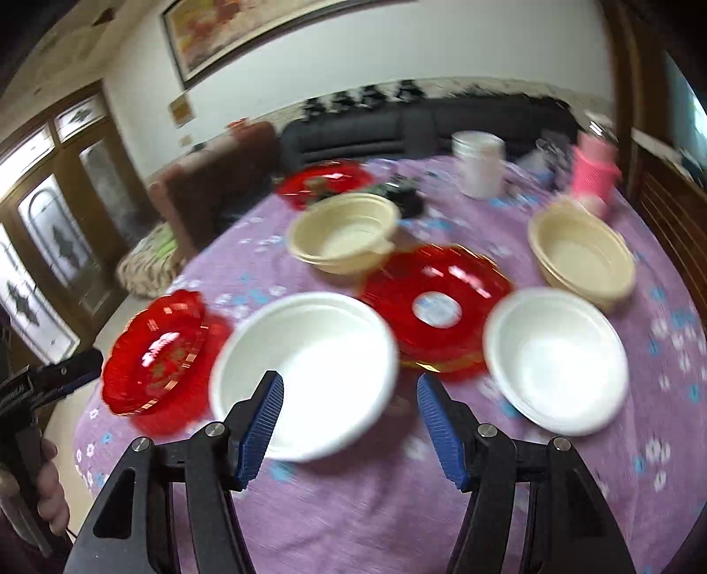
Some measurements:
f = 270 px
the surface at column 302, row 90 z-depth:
1336 millimeters.
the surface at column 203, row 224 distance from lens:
1271 millimeters.
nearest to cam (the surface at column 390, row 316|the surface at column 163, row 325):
The surface at column 390, row 316.
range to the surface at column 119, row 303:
2148 millimeters.
